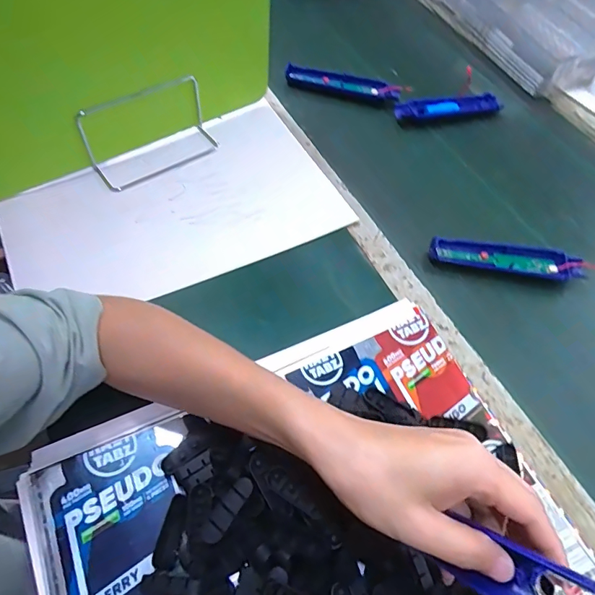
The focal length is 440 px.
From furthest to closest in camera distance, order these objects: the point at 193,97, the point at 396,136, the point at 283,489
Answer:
the point at 396,136, the point at 193,97, the point at 283,489

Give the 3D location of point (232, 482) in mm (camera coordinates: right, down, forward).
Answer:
(-48, 135, 319)

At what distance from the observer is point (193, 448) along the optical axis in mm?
355

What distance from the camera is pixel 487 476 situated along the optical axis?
237 millimetres

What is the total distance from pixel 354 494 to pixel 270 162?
1.641ft

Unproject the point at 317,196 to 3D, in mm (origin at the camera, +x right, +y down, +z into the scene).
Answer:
(31, -158, 687)

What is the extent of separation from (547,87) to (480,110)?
0.126m

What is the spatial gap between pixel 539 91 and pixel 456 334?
0.488 meters

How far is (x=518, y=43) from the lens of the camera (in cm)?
72.7

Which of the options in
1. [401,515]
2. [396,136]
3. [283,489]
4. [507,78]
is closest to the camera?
[401,515]

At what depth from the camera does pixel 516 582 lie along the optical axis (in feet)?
0.797

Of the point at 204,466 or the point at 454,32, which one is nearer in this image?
the point at 204,466

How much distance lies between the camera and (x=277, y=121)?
0.626 metres

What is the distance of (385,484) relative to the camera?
0.793ft

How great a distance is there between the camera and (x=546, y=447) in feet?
1.308

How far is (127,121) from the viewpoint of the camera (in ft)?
1.936

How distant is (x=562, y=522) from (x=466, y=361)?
0.152 m

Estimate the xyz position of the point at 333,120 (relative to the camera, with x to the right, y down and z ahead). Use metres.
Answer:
(0.057, -0.276, 0.681)

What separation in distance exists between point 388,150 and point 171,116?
1.035ft

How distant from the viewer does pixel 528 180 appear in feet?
2.005

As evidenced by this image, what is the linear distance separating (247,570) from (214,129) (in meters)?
0.519

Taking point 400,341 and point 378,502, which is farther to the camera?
point 400,341

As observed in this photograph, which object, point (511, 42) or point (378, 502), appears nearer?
point (378, 502)
